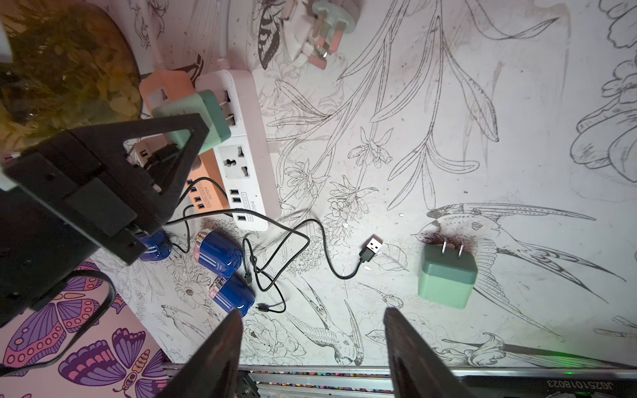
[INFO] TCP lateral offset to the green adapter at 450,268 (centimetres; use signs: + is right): 11.7
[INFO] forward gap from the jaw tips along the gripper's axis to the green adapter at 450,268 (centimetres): 8.5
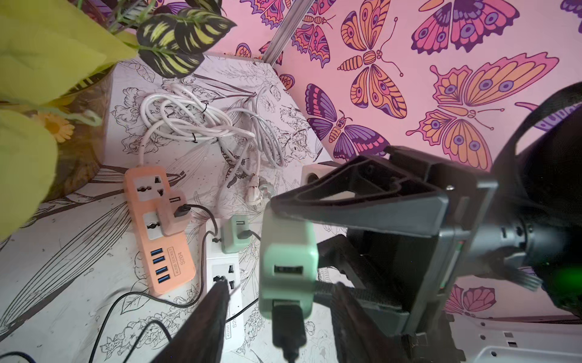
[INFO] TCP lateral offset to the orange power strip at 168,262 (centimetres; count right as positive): -14.0
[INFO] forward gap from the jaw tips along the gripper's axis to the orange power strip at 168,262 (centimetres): 12.0
